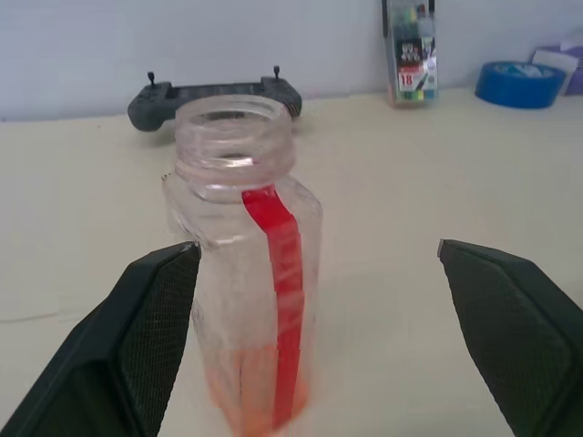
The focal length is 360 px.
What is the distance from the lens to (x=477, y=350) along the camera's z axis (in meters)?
0.083

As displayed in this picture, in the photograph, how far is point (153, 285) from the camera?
0.071m

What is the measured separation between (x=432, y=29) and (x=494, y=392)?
0.595 metres

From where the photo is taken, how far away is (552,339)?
6.0 cm

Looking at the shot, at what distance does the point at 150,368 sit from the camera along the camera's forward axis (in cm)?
6.7

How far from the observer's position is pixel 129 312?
0.208ft

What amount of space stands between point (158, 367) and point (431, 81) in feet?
1.929

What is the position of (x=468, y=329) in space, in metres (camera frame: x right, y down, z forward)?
(0.043, 0.027, 0.088)

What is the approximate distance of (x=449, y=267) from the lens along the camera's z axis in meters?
0.099

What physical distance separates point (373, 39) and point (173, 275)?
0.609 m

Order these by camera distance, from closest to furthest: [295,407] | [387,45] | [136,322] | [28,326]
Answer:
[136,322], [295,407], [28,326], [387,45]

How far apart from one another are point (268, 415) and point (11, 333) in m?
0.185

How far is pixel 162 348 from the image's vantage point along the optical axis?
0.240 ft

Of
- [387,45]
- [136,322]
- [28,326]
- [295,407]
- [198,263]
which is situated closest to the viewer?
[136,322]

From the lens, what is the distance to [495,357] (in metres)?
0.076

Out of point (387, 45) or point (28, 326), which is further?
point (387, 45)

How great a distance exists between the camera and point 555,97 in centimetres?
57.2

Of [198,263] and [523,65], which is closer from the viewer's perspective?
[198,263]

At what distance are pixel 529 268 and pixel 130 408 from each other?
8.1cm

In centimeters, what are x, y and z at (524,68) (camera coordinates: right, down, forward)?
(39.0, -25.6, 59.7)

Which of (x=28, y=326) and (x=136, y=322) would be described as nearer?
(x=136, y=322)

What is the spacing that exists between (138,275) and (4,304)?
256 millimetres

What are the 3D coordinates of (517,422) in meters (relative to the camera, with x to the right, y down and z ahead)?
(0.044, 0.039, 0.069)
